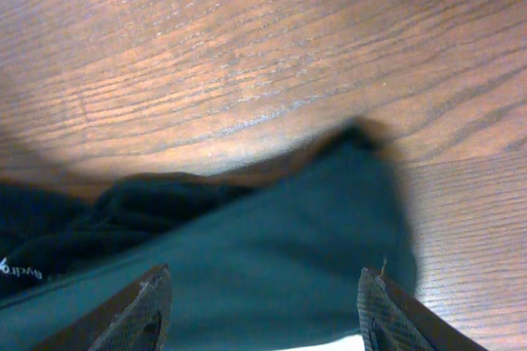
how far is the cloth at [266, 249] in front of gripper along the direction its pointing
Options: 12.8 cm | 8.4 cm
12.8 cm
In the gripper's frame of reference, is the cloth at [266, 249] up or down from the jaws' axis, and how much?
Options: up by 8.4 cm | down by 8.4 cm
down by 8.4 cm
